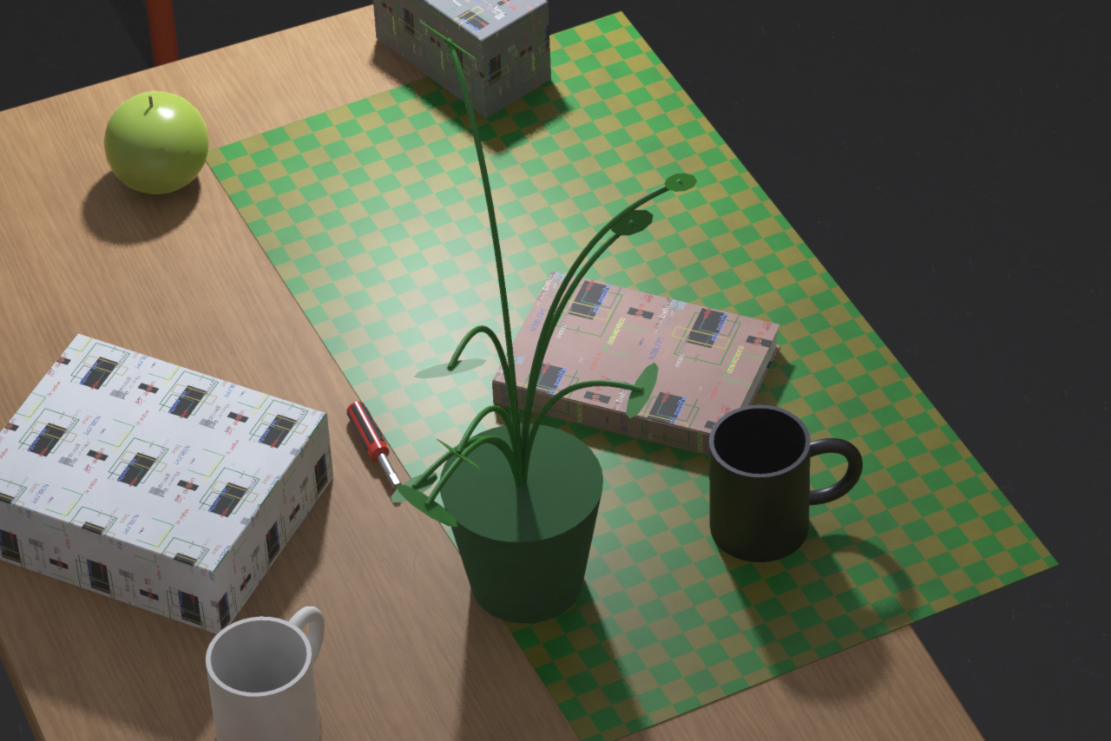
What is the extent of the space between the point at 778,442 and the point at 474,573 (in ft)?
0.744

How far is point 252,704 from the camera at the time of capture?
2549 millimetres

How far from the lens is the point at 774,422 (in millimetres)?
2706

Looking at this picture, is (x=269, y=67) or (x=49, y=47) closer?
(x=269, y=67)

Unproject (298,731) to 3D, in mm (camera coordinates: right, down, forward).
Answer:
(-163, 229, 2581)

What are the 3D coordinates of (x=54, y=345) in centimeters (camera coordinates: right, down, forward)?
(-35.5, -1.8, 288.2)

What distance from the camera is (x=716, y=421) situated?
277.7 centimetres

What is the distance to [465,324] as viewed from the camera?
2883 mm

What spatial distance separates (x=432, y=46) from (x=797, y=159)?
1.338m

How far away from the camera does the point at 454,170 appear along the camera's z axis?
2999 mm

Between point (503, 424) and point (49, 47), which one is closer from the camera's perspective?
point (503, 424)

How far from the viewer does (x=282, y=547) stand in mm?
2733

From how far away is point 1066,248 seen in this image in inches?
166.35

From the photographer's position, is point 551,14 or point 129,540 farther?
point 551,14

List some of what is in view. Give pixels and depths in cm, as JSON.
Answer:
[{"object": "box", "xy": [156, 481], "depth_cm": 269.6}, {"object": "mug", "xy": [767, 481], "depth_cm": 265.7}]

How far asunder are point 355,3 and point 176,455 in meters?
1.893

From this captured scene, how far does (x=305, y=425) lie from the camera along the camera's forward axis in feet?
8.954

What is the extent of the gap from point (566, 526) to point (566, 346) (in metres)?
0.252
